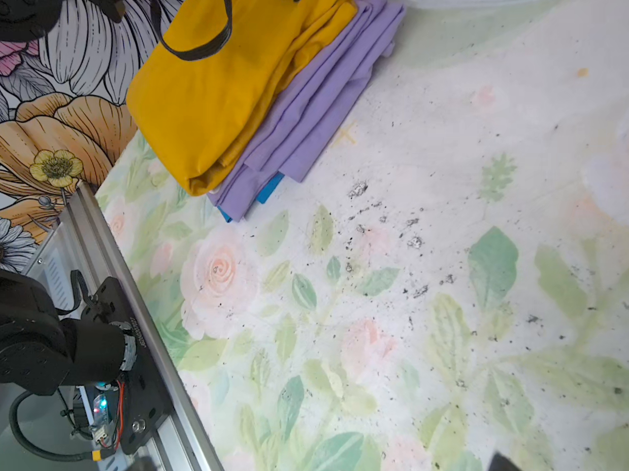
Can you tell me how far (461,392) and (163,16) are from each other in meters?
0.585

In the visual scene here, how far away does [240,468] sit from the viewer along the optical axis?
0.876ft

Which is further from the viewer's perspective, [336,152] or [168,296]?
[168,296]

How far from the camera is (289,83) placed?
0.318 metres

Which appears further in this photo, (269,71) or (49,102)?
(49,102)

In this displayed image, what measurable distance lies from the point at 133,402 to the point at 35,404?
214 mm

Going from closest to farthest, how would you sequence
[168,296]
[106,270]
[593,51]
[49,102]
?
[593,51] < [168,296] < [106,270] < [49,102]

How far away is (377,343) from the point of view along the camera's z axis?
246 mm

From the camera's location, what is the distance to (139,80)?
39.7 cm

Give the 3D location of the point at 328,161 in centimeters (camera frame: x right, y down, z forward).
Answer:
(1.4, -6.2, 32.7)

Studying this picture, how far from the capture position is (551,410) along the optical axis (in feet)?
0.603

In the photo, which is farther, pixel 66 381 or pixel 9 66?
pixel 9 66

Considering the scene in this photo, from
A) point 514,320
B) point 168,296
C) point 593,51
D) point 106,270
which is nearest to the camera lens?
point 514,320

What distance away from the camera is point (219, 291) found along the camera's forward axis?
0.343 metres

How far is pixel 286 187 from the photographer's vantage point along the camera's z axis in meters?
0.343

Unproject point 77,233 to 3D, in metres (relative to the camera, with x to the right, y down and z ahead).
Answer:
(-0.357, 0.000, 0.526)

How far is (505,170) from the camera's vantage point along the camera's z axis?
0.244 meters

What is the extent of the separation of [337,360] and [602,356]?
165 mm

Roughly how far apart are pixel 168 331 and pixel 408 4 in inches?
15.14

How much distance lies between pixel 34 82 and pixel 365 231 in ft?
1.592

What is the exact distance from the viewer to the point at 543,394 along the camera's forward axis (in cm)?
18.8

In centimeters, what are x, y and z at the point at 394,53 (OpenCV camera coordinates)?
(7.3, -15.2, 32.9)

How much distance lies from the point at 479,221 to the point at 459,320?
0.067 metres
